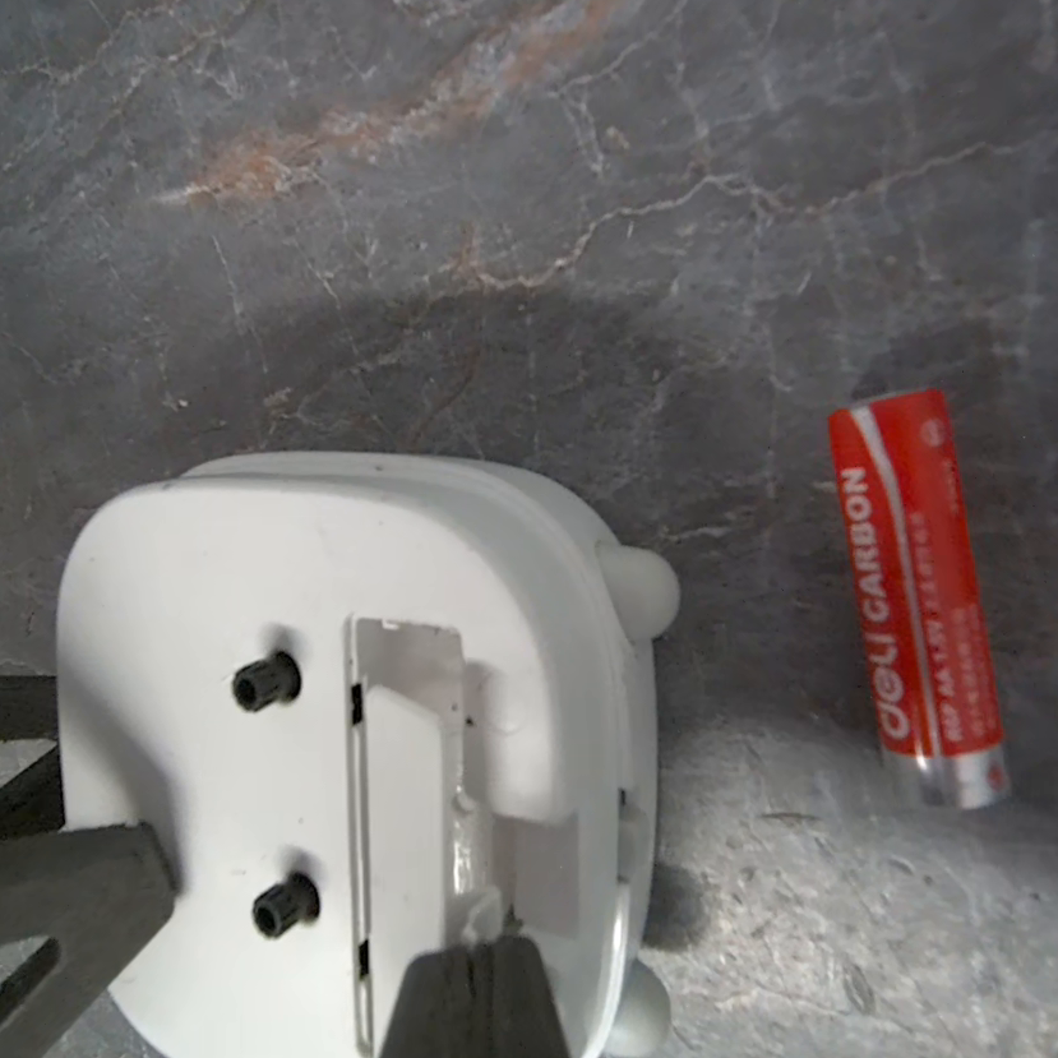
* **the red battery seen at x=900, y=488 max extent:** 4.7 centimeters
